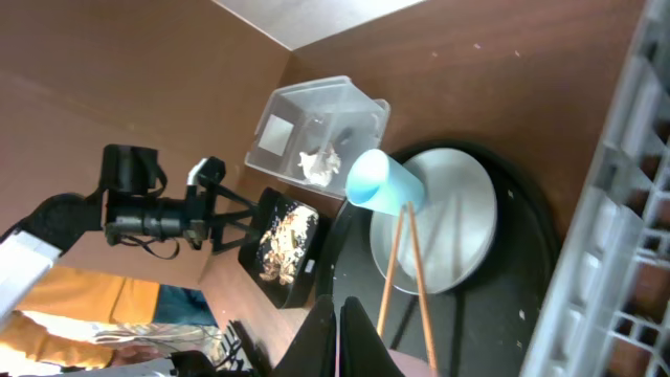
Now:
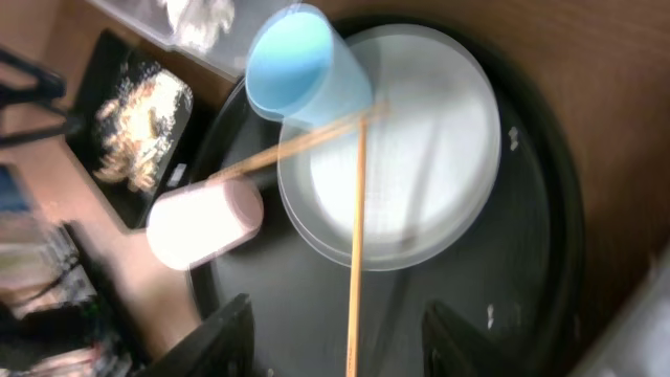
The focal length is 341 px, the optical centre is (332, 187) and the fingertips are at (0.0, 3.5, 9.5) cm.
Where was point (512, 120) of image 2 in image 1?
[510, 189]
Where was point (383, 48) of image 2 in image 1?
[426, 165]
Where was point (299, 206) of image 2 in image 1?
[386, 267]
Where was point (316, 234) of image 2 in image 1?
[398, 283]
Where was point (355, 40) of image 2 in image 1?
[407, 162]
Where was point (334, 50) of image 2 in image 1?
[389, 168]
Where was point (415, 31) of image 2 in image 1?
[441, 151]
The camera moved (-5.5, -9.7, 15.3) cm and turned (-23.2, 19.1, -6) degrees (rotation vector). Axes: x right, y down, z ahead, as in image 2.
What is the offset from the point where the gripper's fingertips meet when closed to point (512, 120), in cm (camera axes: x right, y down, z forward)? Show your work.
In image 1: (510, 189)
Lens distortion: small
Corrected for the turn = (510, 189) rotated by (23.2, -19.1, 6) degrees = (395, 63)
Shift in x = 395 - 512 = -117 px
Pixels from centre = 395 - 332 = 63 px
Depth = (focal length * move right - pixels from centre * move ahead) / shift = (341 * (-5.5) - 63 * 15.3) / (-117) = (-1875.5 - 963.9) / (-117) = -2839.4 / (-117) = 24.3 cm
Right of the camera: about 13.0 cm
Down from the camera: about -4.8 cm
From the fingertips = (right, down, depth) - fingertips = (13.0, -4.8, 24.3) - (0.0, 3.5, 9.5) = (13.0, -8.3, 14.8) cm
Between the fingers? no
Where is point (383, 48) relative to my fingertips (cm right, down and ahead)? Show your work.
In image 1: (426, 165)
Lens distortion: small
Corrected for the turn = (426, 165) rotated by (23.2, -19.1, 6) degrees = (322, 22)
Shift in x = 322 - 383 = -61 px
Pixels from centre = 322 - 332 = -10 px
Depth = (focal length * move right - pixels from centre * move ahead) / shift = (341 * (-5.5) - (-10) * 15.3) / (-61) = (-1875.5 - (-153)) / (-61) = -1722.5 / (-61) = 28.2 cm
Right of the camera = (x - centre x) * depth / focal length = (383 - 332) * 28.2 / 341 = 4.2 cm
Down from the camera = (y - centre y) * depth / focal length = (48 - 187) * 28.2 / 341 = -11.5 cm
From the fingertips = (right, down, depth) - fingertips = (4.2, -11.5, 28.2) - (0.0, 3.5, 9.5) = (4.2, -15.0, 18.7) cm
Between the fingers? no
